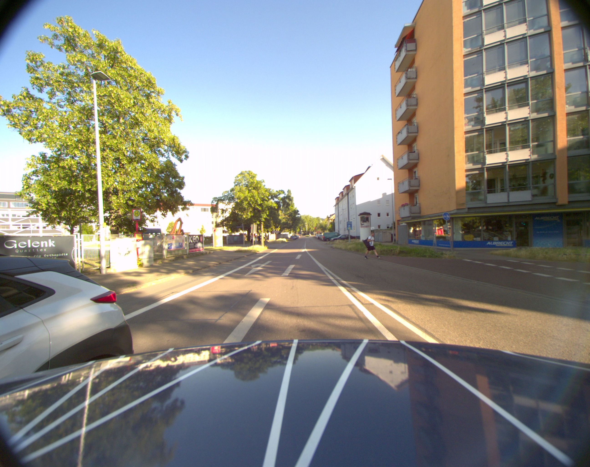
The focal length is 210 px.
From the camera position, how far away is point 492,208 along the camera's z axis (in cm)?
1462

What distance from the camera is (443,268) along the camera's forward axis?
31.6ft

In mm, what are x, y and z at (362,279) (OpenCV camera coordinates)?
(2492, 1636, 7753)

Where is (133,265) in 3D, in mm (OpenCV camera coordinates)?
(-8256, 1491, 10544)

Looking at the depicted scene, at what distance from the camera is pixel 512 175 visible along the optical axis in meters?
15.1

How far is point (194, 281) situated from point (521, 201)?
2037 cm

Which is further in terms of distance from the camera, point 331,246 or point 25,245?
point 331,246

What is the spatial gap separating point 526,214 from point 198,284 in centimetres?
2073

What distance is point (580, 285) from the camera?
21.4 ft

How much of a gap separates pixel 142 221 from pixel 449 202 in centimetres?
2178

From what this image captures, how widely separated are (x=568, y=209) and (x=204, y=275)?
2179 cm

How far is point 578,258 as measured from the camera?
392 inches

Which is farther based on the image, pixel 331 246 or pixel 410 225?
pixel 331 246

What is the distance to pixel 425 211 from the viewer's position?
20352 mm

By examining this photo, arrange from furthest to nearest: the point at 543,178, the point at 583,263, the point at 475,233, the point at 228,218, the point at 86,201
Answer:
the point at 228,218 → the point at 475,233 → the point at 543,178 → the point at 86,201 → the point at 583,263

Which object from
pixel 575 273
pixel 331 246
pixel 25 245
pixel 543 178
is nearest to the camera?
pixel 25 245

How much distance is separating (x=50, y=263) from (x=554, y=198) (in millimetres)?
26490

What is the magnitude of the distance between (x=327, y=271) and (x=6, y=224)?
337ft

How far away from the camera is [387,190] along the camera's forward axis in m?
46.9

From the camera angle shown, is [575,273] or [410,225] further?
[410,225]

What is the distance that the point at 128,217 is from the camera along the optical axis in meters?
13.3

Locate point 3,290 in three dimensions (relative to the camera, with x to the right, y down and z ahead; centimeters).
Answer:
(-186, 35, 131)

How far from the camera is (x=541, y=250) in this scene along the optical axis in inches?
468
